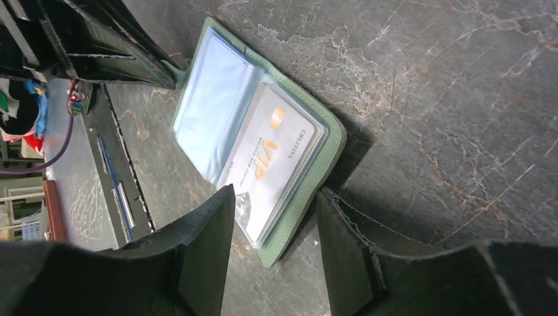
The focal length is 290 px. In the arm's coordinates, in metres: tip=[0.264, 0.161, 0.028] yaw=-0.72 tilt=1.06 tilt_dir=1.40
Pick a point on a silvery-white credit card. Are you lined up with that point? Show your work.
Silvery-white credit card: at (276, 134)
Where the gripper would land if it went straight down: (289, 188)
Gap right in the picture ≈ -0.011 m
Gap up in the picture ≈ 0.030 m
Picture right, in the arm's axes = (cos(yaw), sin(yaw)) = (cos(-0.72), sin(-0.72)) = (0.752, -0.659)
Picture up, in the arm's axes = (-sin(yaw), cos(yaw)) = (0.659, 0.752)
Move = gap right * picture right + gap up * picture up = -0.011 * (0.752, -0.659) + 0.030 * (0.659, 0.752) = (0.011, 0.030) m
New position = tip + move = (0.264, 0.161) + (0.011, 0.030) = (0.275, 0.191) m
Distance to move = sqrt(0.011^2 + 0.030^2) = 0.032 m
Lined up (within 0.02 m)? 0.032 >= 0.02, so no
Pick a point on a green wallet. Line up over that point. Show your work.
Green wallet: at (272, 249)
Where the gripper would land if it went straight down: (289, 188)
Gap right in the picture ≈ -0.018 m
Gap up in the picture ≈ -0.040 m
Picture right, in the arm's axes = (cos(yaw), sin(yaw)) = (cos(-0.72), sin(-0.72)) = (0.752, -0.659)
Picture up, in the arm's axes = (-sin(yaw), cos(yaw)) = (0.659, 0.752)
Move = gap right * picture right + gap up * picture up = -0.018 * (0.752, -0.659) + (-0.040) * (0.659, 0.752) = (-0.040, -0.018) m
New position = tip + move = (0.264, 0.161) + (-0.040, -0.018) = (0.224, 0.143) m
Distance to move = sqrt((-0.040)^2 + (-0.018)^2) = 0.044 m
Lined up before moving (within 0.02 m)? 0.044 >= 0.02, so no
